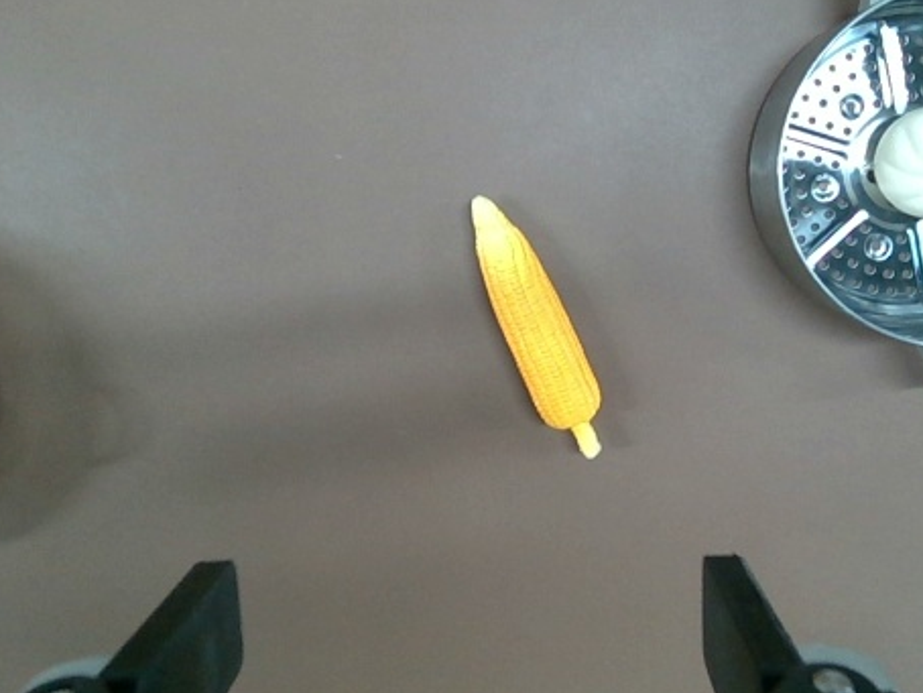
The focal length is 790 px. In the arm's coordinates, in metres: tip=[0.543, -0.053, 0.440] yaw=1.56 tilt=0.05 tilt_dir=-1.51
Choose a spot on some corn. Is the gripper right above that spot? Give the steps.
Corn: pixel (535, 326)
Going straight down, the gripper lands at: (535, 298)
Gap right in the picture ≈ 0.000 m
Gap up in the picture ≈ -0.020 m
Picture right, in the arm's axes = (cos(yaw), sin(yaw)) = (cos(1.56), sin(1.56)) = (0.011, 1.000)
Picture up, in the arm's axes = (-sin(yaw), cos(yaw)) = (-1.000, 0.011)
Move = gap right * picture right + gap up * picture up = 0.000 * (0.011, 1.000) + (-0.020) * (-1.000, 0.011) = (0.020, 0.000) m
Target = tip + move = (0.543, -0.053) + (0.020, 0.000) = (0.563, -0.053) m
Distance to move = sqrt(0.020^2 + 0.000^2) = 0.02000 m
Lined up (within 0.02 m)? 0.02000 >= 0.02, so no
